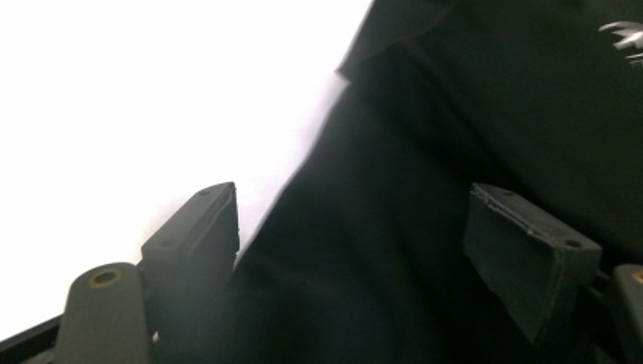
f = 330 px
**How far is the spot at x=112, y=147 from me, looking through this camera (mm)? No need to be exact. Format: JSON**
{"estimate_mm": 144}

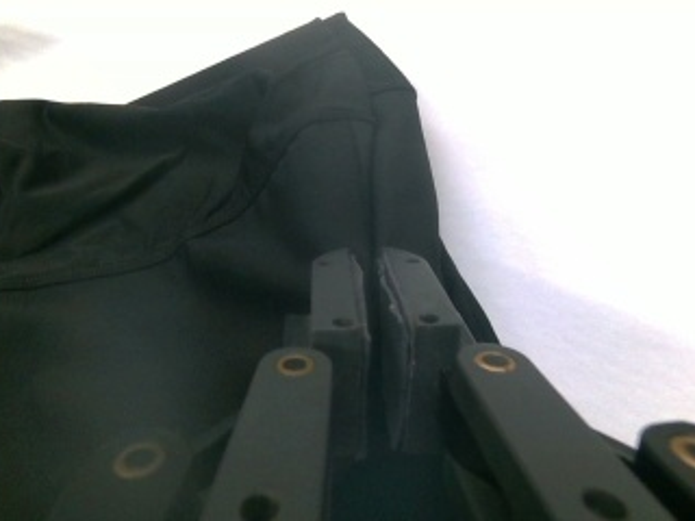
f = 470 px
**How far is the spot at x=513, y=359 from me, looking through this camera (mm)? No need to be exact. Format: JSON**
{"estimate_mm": 73}

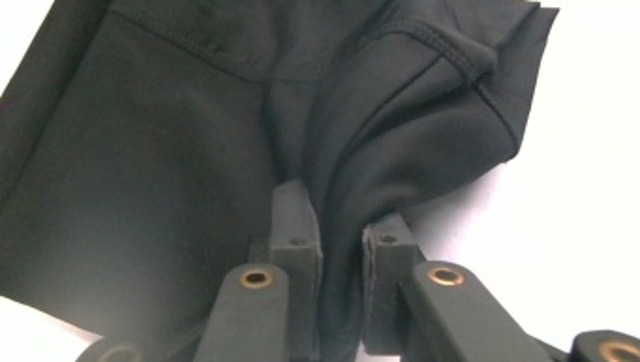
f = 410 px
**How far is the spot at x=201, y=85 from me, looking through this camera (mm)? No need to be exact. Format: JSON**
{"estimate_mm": 181}

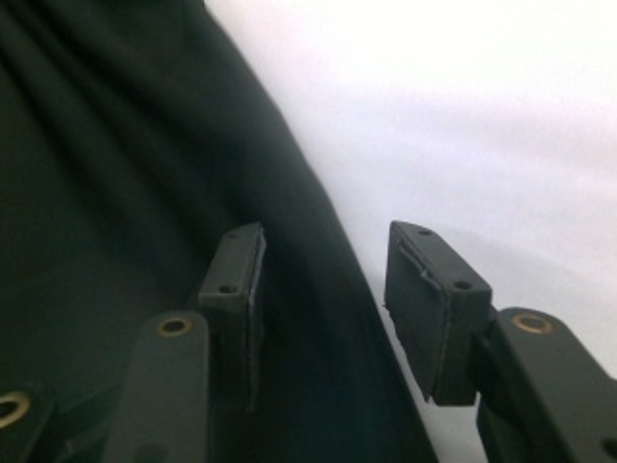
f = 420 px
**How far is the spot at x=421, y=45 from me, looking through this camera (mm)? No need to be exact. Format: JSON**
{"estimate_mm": 178}

